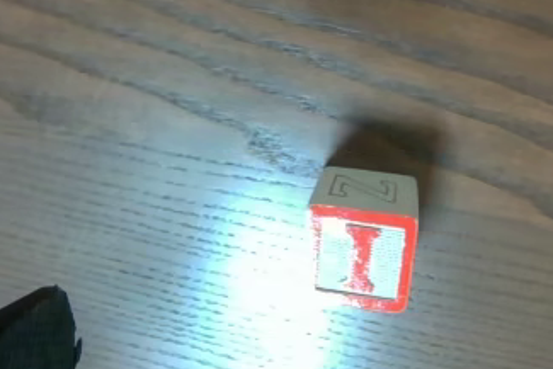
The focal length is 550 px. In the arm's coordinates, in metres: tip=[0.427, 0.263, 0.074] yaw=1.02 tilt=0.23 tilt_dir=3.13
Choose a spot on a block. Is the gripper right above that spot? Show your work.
Block: at (364, 208)
Going straight down, the gripper lands at: (356, 211)
Error right in the picture ≈ 0.003 m
Error up in the picture ≈ 0.001 m
Picture right, in the arm's axes = (cos(yaw), sin(yaw)) = (cos(1.02), sin(1.02)) = (0.523, 0.852)
Picture up, in the arm's axes = (-sin(yaw), cos(yaw)) = (-0.852, 0.523)
Move = error right × picture right + error up × picture up = 0.003 × (0.523, 0.852) + 0.001 × (-0.852, 0.523) = (0.001, 0.003) m
New position = tip + move = (0.427, 0.263) + (0.001, 0.003) = (0.428, 0.266) m
Distance to move = √(0.001² + 0.003²) = 0.003 m
Lined up (within 0.02 m)? 0.003 < 0.02, so yes
